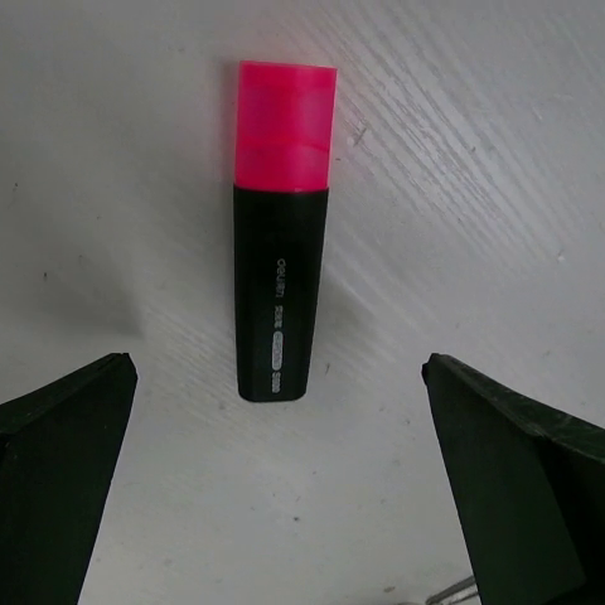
Fingertips to the pink-capped marker located at 285,100, what's the distance?
0.074 m
